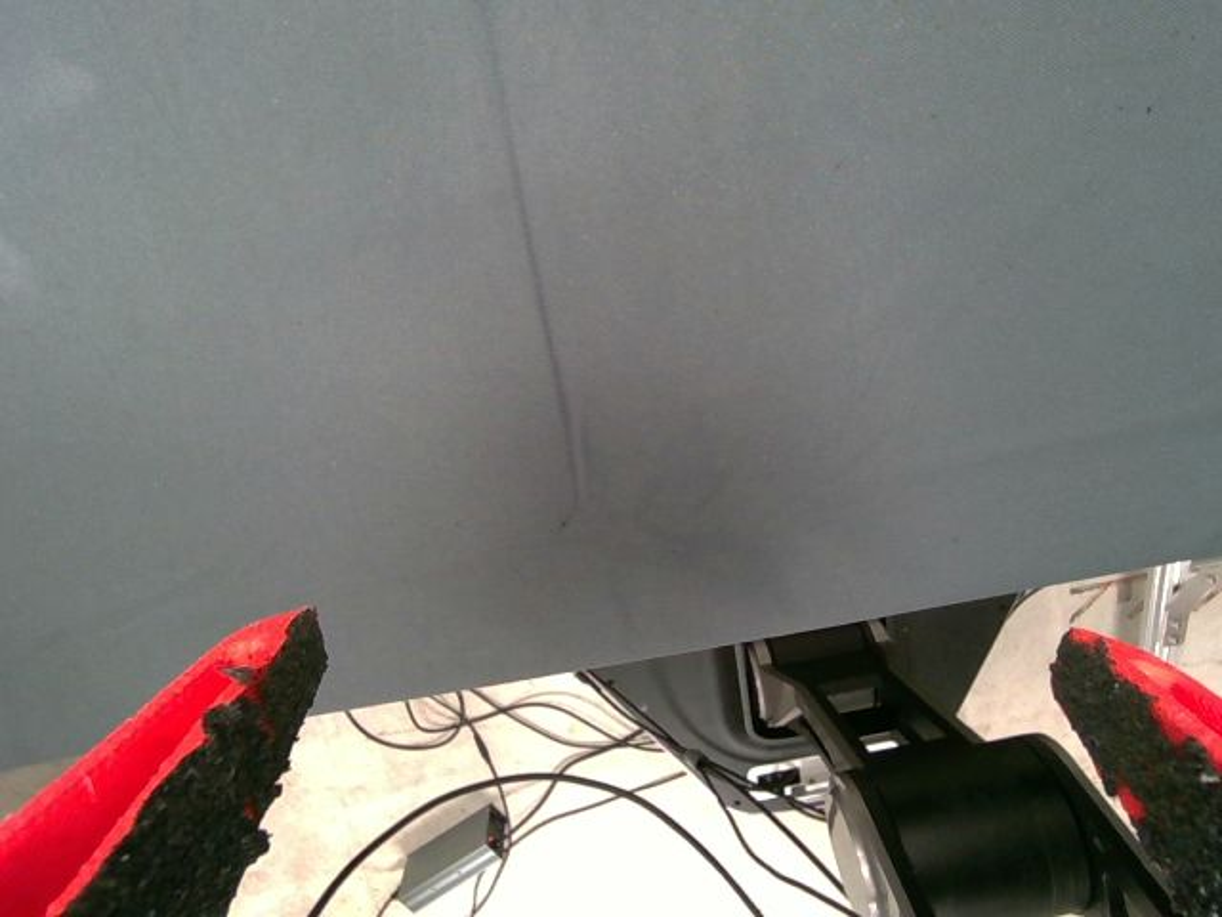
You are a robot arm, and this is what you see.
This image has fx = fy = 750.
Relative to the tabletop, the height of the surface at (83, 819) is 21.3 centimetres.
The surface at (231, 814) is 20.6 centimetres above the tabletop.
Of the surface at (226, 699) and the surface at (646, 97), the surface at (226, 699) is higher.
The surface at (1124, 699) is 20.1 centimetres above the tabletop.
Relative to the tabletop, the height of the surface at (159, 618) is 0.0 centimetres.
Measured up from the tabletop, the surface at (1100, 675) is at 19.6 centimetres.
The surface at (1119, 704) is 20.0 centimetres above the tabletop.
